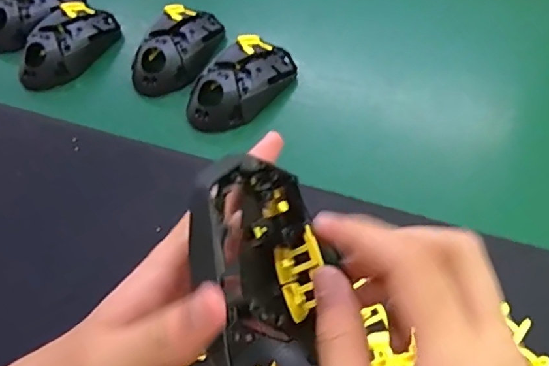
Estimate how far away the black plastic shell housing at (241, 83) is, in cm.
47.8
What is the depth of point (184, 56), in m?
0.494
